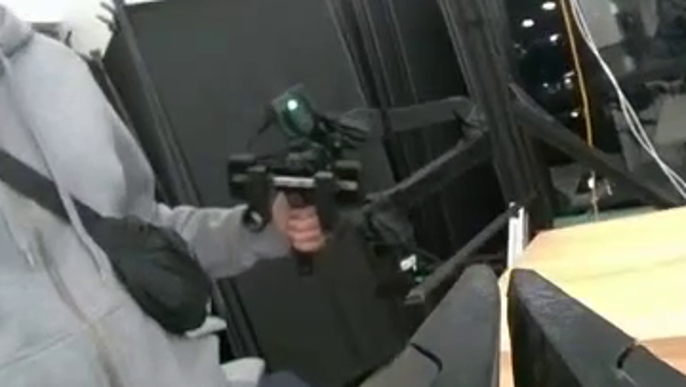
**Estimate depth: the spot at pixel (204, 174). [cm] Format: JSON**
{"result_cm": 234.2}

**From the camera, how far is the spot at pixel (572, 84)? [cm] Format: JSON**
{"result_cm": 338.4}

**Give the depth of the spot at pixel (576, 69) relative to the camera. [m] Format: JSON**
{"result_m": 3.324}

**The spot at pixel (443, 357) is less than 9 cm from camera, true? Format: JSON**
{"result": true}

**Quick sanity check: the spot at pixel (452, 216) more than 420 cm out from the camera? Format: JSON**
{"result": false}

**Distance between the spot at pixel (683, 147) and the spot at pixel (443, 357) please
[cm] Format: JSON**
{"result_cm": 114.4}

